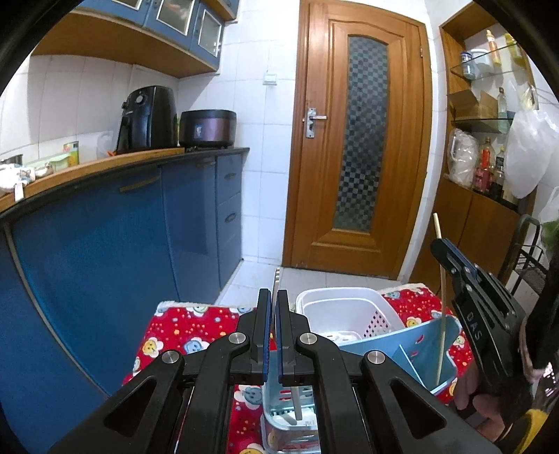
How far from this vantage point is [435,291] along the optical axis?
91.8 centimetres

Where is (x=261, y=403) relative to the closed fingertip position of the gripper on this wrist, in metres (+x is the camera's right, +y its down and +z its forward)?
(-0.016, 0.163, 0.074)

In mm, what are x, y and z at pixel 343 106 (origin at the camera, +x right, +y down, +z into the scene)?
(390, -757, 1016)

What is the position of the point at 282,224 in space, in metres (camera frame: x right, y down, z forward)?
(0.050, -0.097, 1.410)

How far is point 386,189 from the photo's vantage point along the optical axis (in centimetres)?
118.0

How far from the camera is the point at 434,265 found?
971 mm

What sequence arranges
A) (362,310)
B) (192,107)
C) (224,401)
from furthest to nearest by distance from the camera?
(192,107), (362,310), (224,401)

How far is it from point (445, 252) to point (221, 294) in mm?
1211

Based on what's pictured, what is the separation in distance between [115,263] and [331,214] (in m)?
1.17

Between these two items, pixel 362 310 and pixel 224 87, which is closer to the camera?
pixel 362 310

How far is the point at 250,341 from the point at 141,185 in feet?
1.76

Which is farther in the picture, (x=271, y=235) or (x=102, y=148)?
(x=271, y=235)

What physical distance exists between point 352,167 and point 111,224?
1.20 metres

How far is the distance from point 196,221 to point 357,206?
0.94 meters

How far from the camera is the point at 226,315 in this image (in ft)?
1.08

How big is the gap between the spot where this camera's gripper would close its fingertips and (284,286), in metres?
1.23

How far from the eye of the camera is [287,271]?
4.838 ft

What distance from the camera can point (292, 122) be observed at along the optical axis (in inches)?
43.80

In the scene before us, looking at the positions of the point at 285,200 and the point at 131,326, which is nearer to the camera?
the point at 131,326

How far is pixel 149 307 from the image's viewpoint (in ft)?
1.81

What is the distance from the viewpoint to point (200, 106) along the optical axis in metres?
1.15

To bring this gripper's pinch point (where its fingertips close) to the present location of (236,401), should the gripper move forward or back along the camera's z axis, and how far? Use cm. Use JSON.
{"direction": "forward", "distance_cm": 7.2}

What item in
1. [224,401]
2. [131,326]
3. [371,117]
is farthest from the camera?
[371,117]

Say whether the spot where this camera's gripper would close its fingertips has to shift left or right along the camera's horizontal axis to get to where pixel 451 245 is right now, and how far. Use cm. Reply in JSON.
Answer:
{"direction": "right", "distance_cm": 16.3}

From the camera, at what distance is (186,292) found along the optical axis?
794 millimetres

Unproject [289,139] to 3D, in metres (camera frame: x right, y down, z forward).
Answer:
(0.086, -0.586, 1.177)

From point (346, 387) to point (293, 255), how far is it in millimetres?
1414
